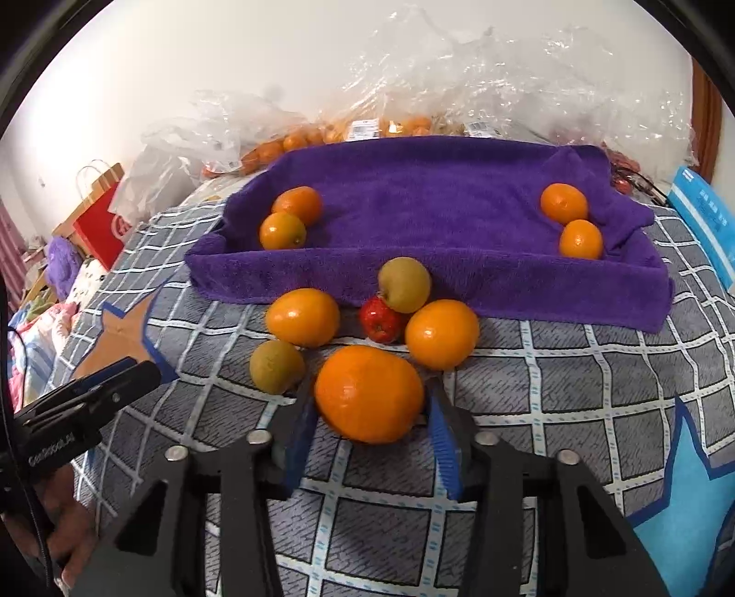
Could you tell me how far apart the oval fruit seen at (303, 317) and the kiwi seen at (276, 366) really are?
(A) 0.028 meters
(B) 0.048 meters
A
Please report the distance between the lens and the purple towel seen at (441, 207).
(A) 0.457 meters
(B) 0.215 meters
B
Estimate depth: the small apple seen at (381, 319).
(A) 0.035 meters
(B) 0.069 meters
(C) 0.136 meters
C
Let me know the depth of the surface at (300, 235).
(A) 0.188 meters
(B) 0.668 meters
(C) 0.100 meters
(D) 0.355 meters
A
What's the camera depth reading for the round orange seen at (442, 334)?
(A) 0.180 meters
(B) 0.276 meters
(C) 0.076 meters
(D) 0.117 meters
D
